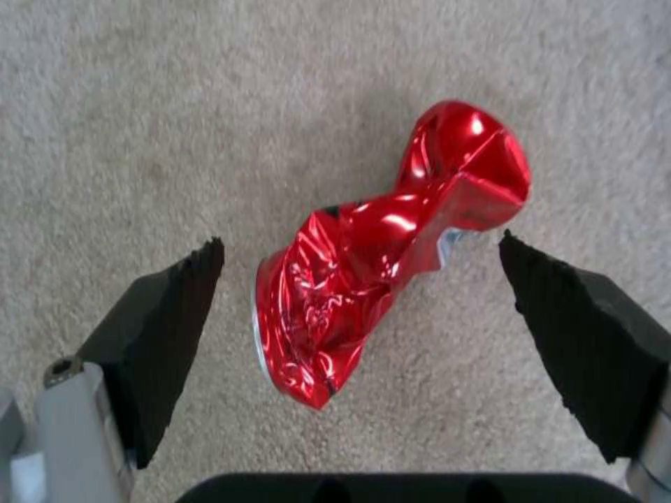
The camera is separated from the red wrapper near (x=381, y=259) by 14 centimetres.
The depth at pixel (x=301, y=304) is 14 centimetres.
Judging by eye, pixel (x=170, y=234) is 21 centimetres from the camera.
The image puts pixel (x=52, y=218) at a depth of 22 centimetres.
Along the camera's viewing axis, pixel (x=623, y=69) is 18 centimetres out.
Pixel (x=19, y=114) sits 23 centimetres from the camera.
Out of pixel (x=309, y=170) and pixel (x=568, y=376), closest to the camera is pixel (x=568, y=376).
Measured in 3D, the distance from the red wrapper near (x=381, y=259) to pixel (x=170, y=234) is 14 centimetres.
